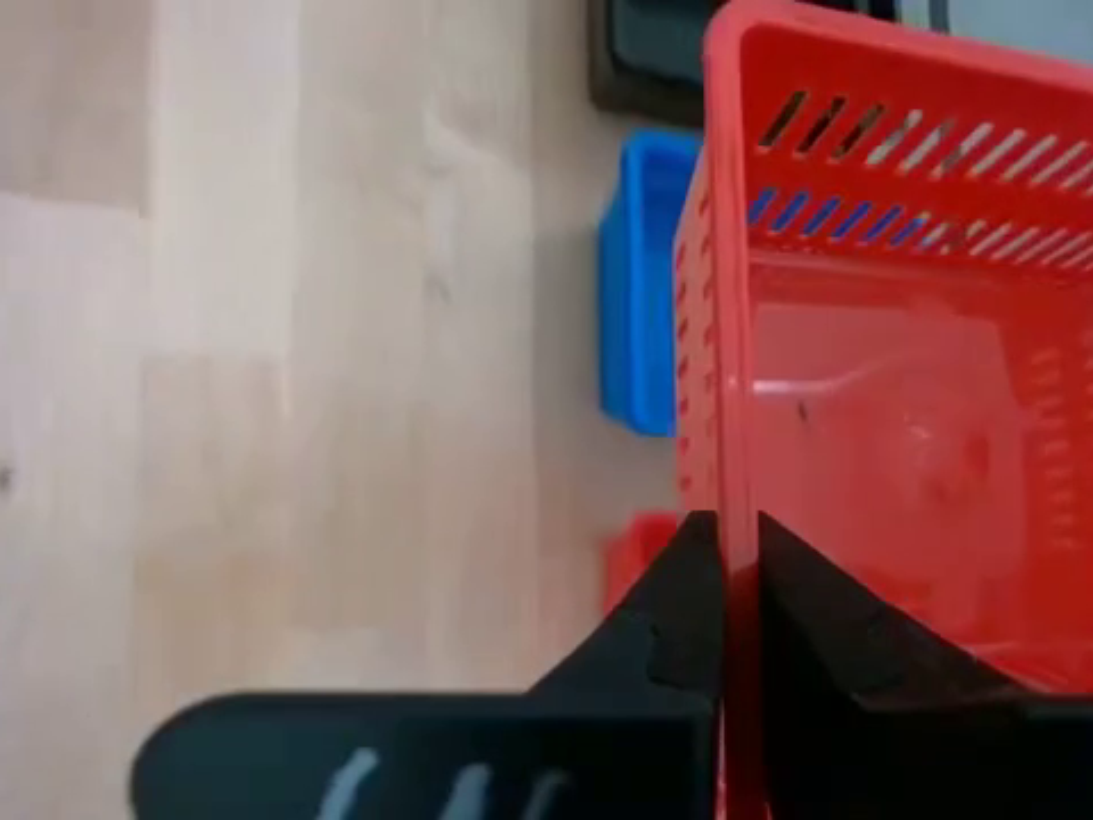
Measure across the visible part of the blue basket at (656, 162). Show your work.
Actual span ≈ 10.9 cm
Edge pixels: (629, 426), (654, 134)
Apparent span = sqrt((654 - 629)^2 + (426 - 134)^2) = 293 px
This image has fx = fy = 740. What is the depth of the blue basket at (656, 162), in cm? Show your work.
Distance from the camera = focal length * actual span / apparent span = 740 * 10.9 / 293 = 27.5 cm
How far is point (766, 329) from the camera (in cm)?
16.8
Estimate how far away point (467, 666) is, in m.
0.29
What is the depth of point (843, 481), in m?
0.17
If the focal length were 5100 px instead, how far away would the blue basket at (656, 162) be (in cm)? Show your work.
Distance from the camera = focal length * actual span / apparent span = 5100 * 10.9 / 293 = 189.7 cm
